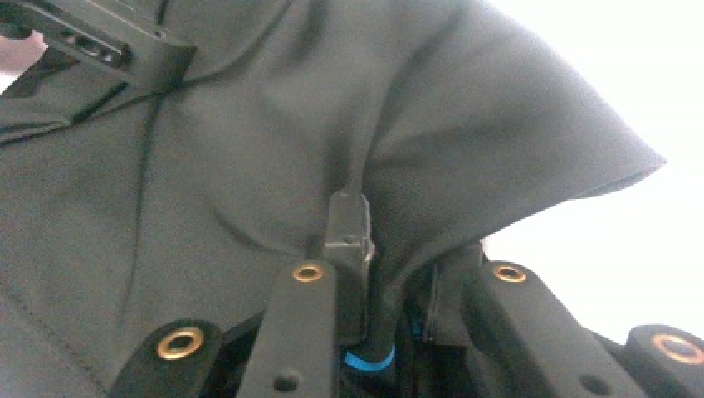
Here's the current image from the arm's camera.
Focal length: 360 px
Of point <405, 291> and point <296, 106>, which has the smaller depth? point <405, 291>
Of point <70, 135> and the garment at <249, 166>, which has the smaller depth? the garment at <249, 166>
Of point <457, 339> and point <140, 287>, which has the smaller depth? point <457, 339>
